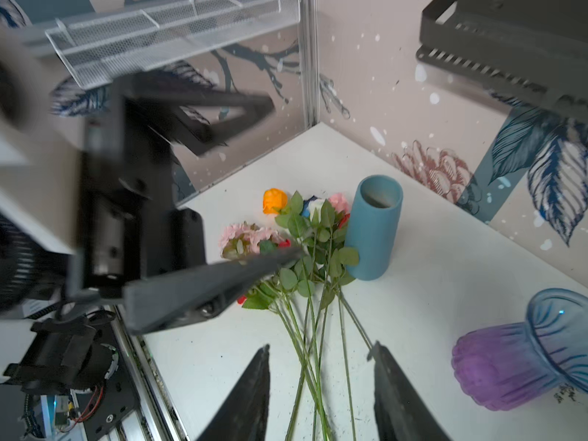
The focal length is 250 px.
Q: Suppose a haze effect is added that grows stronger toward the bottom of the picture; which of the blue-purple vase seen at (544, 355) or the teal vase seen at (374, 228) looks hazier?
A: the blue-purple vase
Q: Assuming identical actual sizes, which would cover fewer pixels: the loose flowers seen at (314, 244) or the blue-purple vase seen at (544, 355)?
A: the loose flowers
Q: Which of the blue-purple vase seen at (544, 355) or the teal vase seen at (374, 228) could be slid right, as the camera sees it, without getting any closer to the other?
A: the blue-purple vase
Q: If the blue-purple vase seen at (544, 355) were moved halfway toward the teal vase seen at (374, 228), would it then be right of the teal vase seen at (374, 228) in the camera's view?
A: yes
